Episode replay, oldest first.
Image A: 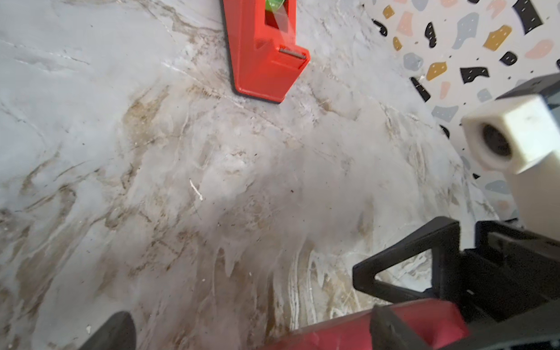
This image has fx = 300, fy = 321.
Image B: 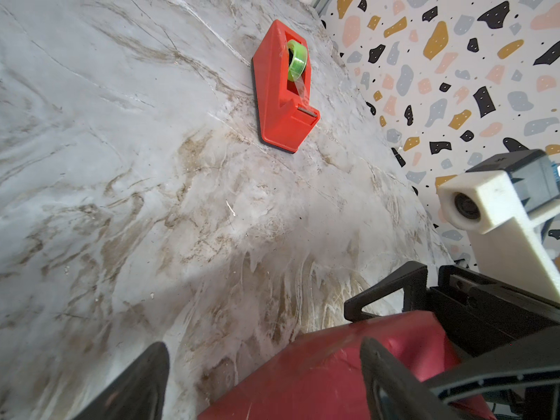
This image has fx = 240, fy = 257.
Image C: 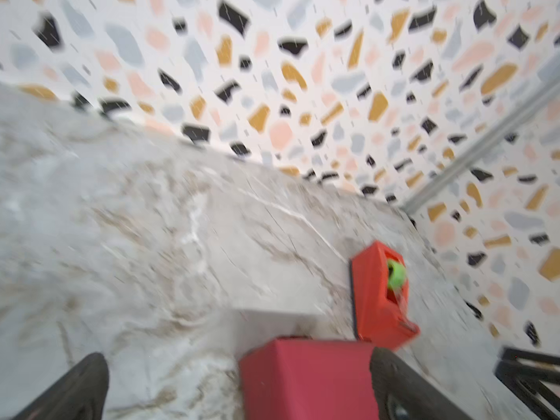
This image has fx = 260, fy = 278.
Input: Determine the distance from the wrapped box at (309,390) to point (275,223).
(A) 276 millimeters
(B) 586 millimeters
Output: (A)
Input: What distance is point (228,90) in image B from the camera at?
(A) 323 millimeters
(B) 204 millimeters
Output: (A)
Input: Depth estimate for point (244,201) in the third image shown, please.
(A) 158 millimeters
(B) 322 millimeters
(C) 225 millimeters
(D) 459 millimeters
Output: (D)
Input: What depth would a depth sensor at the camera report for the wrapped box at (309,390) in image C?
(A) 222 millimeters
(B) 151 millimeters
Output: (A)
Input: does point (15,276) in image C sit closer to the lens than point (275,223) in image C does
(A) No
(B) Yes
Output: (B)
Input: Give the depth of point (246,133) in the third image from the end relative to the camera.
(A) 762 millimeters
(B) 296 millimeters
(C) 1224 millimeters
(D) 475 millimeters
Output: (B)
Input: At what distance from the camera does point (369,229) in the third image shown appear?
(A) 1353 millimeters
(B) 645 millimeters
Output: (B)
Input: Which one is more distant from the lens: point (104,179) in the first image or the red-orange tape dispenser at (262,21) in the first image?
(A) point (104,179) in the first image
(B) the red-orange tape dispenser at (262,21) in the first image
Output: (B)
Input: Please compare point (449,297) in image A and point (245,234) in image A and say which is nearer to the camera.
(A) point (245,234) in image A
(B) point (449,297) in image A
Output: (B)
